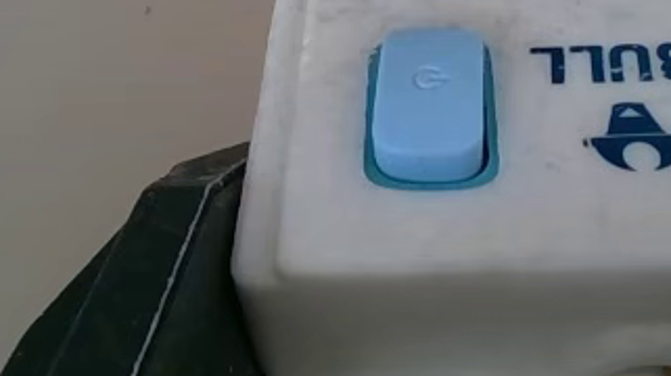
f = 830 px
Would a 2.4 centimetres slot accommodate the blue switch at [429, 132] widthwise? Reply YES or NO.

YES

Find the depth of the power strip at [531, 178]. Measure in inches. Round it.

I'd estimate 3 inches.

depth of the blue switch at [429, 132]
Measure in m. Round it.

It's roughly 0.07 metres from the lens.

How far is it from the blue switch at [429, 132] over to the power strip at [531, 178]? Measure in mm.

roughly 10 millimetres

